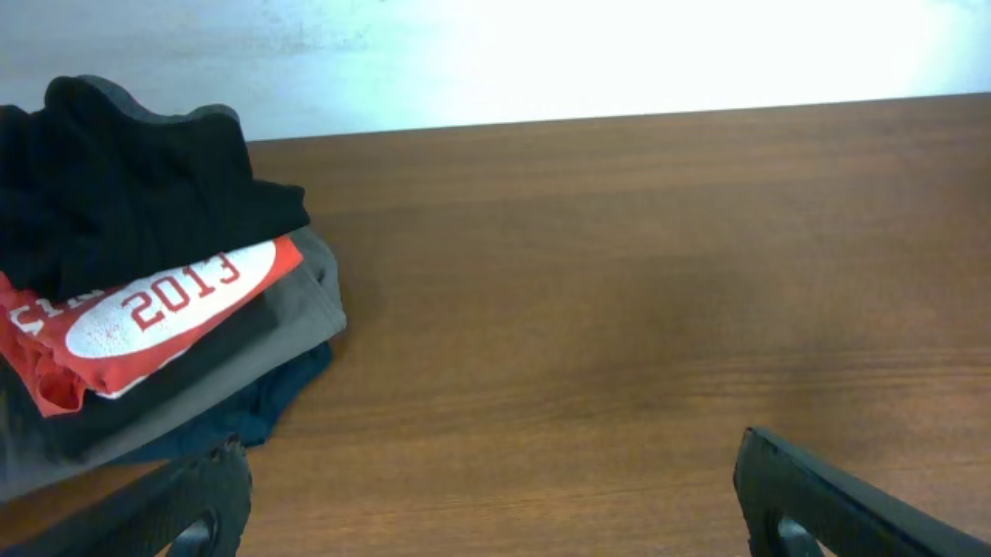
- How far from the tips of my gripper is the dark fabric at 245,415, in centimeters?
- 36.8 cm
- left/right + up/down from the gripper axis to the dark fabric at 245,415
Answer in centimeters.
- 20.0 cm to the left, 19.9 cm down
